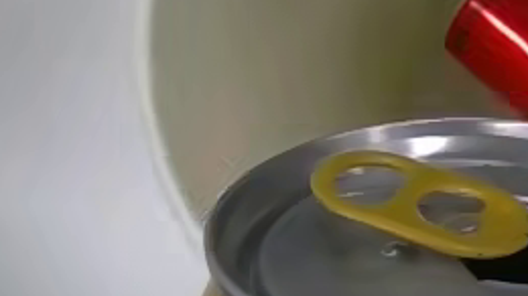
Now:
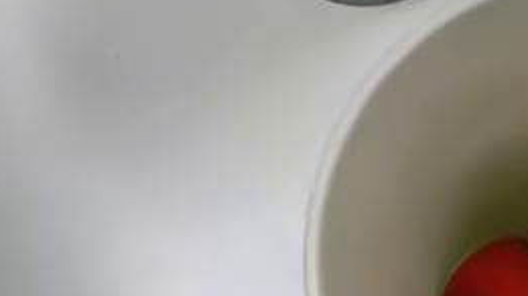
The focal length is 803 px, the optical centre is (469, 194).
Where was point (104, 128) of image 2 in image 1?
out of view
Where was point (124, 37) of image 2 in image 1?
out of view
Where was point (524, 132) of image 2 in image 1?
out of view
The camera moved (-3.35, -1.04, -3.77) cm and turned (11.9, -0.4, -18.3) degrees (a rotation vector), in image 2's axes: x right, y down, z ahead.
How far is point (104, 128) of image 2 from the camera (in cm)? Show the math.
In image 1: out of view, so can't triangulate
Depth by eye ≈ 57.3 cm
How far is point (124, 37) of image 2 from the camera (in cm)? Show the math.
In image 1: out of view, so can't triangulate
Depth by eye ≈ 59.4 cm
